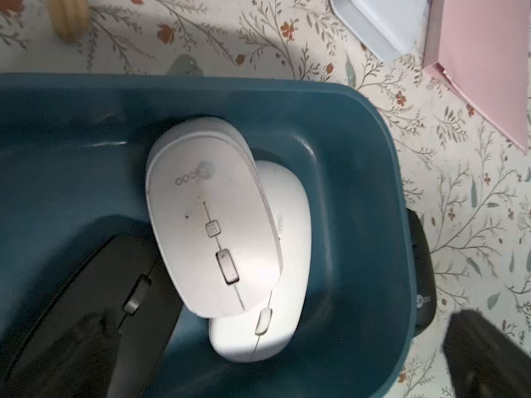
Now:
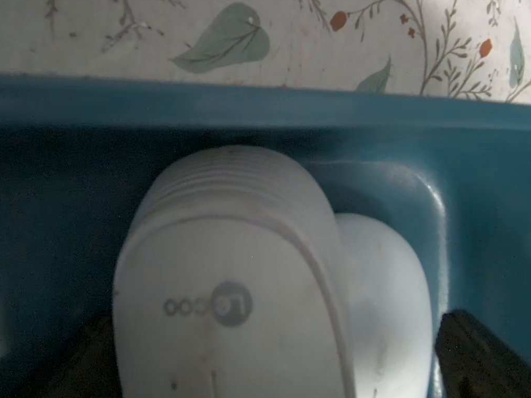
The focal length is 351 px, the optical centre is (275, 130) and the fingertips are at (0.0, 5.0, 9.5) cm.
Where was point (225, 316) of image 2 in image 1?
[204, 176]
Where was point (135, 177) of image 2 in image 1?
[144, 144]
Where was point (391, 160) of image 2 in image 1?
[282, 131]
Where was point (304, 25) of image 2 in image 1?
[221, 63]
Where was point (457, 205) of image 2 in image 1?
[321, 153]
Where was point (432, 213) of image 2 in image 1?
[310, 160]
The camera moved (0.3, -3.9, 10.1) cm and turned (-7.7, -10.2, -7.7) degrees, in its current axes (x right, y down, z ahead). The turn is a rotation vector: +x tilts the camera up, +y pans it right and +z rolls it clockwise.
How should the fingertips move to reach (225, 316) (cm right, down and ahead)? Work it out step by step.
In image 1: (204, 176)
Lens distortion: small
Without the rotation = (204, 176) rotated by (7.7, 10.2, 7.7) degrees = (265, 123)
Shift in y = 123 − 316 = -193 px
Pixels from centre = 123 − 130 = -7 px
Depth = (focal length × move down − pixels from centre × move ahead) ÷ shift = (351 × (-3.9) − (-7) × 10.1) ÷ (-193) = (-1368.9 − (-70.7)) ÷ (-193) = -1298.2 ÷ (-193) = 6.7 cm
Right of the camera ≈ -1.0 cm
Down from the camera ≈ 3.3 cm
From the fingertips = (right, down, depth) − fingertips = (-1.0, 3.3, 6.7) − (0.0, 5.0, 9.5) = (-1.0, -1.7, -2.8) cm
Between the fingers? no
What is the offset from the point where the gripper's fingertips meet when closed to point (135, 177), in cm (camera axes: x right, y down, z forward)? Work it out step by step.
In image 1: (144, 144)
Lens distortion: small
Without the rotation = (144, 144) rotated by (7.7, 10.2, 7.7) degrees = (213, 84)
Shift in y = 84 − 177 = -93 px
Pixels from centre = 84 − 130 = -46 px
Depth = (focal length × move down − pixels from centre × move ahead) ÷ shift = (351 × (-3.9) − (-46) × 10.1) ÷ (-93) = (-1368.9 − (-464.6)) ÷ (-93) = -904.3 ÷ (-93) = 9.7 cm
Right of the camera = (x − centre x) × depth ÷ focal length = (135 − 275) × 9.7 ÷ 351 = -3.9 cm
Down from the camera = (y − centre y) × depth ÷ focal length = (177 − 130) × 9.7 ÷ 351 = 1.3 cm
From the fingertips = (right, down, depth) − fingertips = (-3.9, 1.3, 9.7) − (0.0, 5.0, 9.5) = (-3.9, -3.7, 0.2) cm
Between the fingers? no
